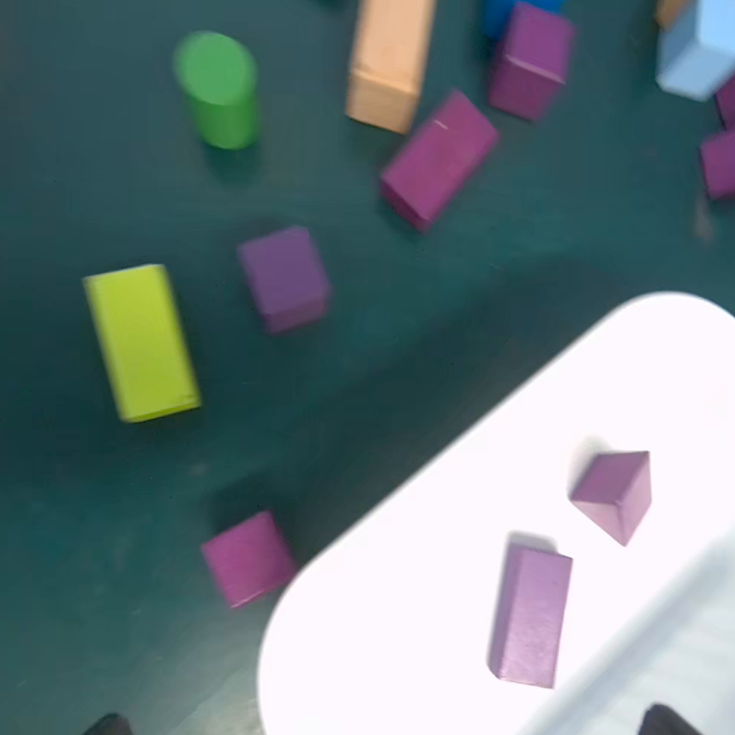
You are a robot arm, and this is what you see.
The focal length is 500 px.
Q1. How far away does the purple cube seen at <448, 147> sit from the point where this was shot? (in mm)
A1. 245

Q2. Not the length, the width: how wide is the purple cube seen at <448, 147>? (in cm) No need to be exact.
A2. 3

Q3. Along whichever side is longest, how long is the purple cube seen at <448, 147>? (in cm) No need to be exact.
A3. 6

